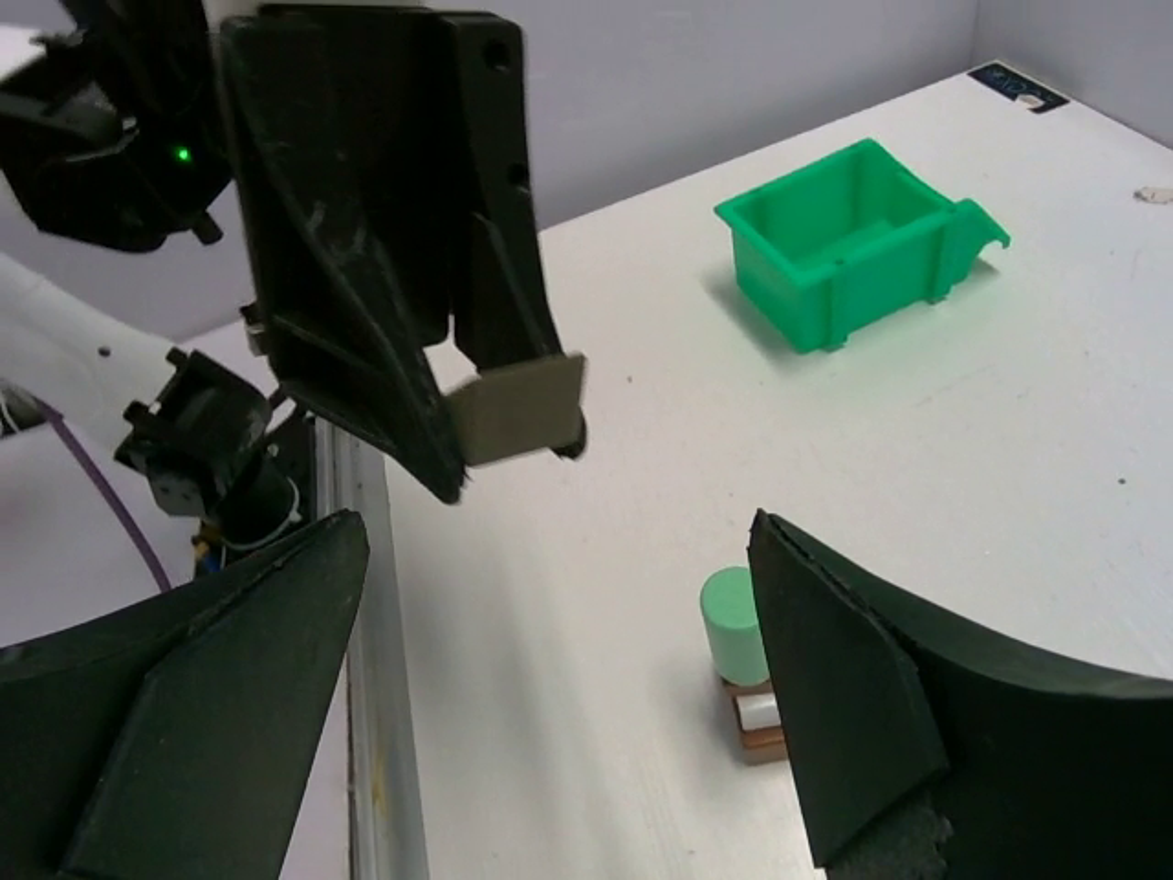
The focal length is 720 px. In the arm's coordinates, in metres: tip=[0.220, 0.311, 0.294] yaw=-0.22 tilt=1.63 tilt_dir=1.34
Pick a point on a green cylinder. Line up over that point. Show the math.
Green cylinder: pixel (726, 594)
Spot straight below the gripper: (698, 861)
Error right in the image ≈ 0.031 m
Error up in the image ≈ 0.065 m
Image right, in the arm's axes = (cos(yaw), sin(yaw)) = (cos(-0.22), sin(-0.22)) = (0.976, -0.218)
Image up, in the arm's axes = (-sin(yaw), cos(yaw)) = (0.218, 0.976)
Move = error right × image right + error up × image up = 0.031 × (0.976, -0.218) + 0.065 × (0.218, 0.976) = (0.044, 0.057) m
Goal = tip + move = (0.220, 0.311) + (0.044, 0.057) = (0.264, 0.368) m
Length of the move = √(0.044² + 0.057²) = 0.072 m
Lined up to begin with (within 0.02 m)? 0.072 ≥ 0.02, so no
